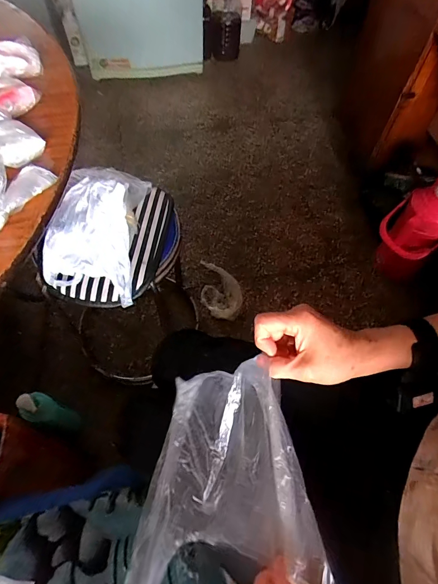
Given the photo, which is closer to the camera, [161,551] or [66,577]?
[161,551]

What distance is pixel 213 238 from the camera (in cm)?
129.9

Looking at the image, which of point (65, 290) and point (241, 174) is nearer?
point (65, 290)

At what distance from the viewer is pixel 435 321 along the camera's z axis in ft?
1.278

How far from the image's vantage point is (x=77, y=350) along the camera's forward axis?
102.5 cm

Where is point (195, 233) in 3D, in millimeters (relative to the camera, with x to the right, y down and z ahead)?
(-87, -220, 1311)

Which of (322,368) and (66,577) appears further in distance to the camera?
(66,577)

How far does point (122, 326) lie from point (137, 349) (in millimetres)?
84

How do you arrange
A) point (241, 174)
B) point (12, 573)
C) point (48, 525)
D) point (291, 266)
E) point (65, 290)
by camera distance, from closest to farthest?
1. point (12, 573)
2. point (48, 525)
3. point (65, 290)
4. point (291, 266)
5. point (241, 174)

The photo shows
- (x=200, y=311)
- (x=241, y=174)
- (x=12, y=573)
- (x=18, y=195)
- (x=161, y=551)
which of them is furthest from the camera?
(x=241, y=174)

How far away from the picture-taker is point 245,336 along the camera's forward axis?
113.3 centimetres

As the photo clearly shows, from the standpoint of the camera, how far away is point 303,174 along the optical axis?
139.7cm

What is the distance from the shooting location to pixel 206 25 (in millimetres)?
1735

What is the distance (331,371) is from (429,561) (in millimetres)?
173

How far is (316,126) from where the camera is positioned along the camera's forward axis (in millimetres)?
1782

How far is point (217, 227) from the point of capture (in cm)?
133.0

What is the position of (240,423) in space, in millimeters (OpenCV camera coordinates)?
(24, 148, 395)

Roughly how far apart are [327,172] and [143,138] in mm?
788

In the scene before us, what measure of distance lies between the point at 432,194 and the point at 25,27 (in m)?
0.979

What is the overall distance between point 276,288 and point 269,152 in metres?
0.673

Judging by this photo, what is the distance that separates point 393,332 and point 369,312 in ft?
2.771

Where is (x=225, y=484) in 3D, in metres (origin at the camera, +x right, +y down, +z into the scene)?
(0.007, 0.217, 0.394)

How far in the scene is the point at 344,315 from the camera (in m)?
1.160
